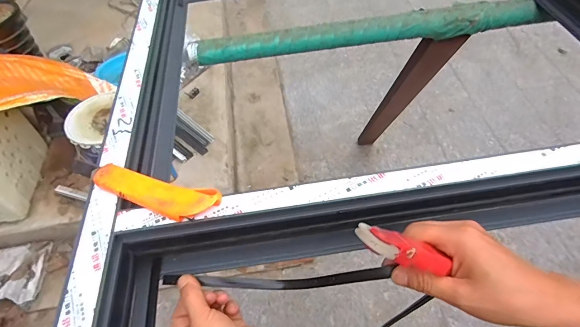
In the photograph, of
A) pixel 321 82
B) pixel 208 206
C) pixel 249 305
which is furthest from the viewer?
pixel 321 82

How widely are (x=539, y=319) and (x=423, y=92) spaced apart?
2003mm

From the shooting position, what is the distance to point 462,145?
5.839ft

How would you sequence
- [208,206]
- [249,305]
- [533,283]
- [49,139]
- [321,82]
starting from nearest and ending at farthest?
[533,283]
[208,206]
[249,305]
[49,139]
[321,82]

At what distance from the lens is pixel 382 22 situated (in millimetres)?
710

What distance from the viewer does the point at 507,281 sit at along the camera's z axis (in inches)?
11.15

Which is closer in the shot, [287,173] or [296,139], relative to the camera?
[287,173]

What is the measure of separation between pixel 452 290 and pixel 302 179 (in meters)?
1.457

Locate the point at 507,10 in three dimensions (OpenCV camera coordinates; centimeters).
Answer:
(42.9, -30.1, 71.4)

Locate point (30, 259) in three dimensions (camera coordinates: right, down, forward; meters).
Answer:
(-1.121, 0.416, 1.567)

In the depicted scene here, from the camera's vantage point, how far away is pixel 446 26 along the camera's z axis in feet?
2.348

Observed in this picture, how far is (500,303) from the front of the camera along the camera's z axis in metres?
0.284

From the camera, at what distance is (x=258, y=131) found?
6.656ft

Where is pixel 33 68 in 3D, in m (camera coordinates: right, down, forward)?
(-1.201, -0.444, 1.697)

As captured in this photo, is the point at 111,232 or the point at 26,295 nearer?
the point at 111,232

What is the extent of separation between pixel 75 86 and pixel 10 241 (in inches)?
29.62

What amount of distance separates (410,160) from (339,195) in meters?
1.511

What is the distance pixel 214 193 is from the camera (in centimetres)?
37.7

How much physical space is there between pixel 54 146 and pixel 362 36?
5.594 ft

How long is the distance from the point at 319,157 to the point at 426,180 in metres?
1.517

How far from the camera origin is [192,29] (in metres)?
2.430

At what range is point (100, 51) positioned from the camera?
7.494 feet

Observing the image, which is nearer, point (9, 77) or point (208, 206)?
point (208, 206)
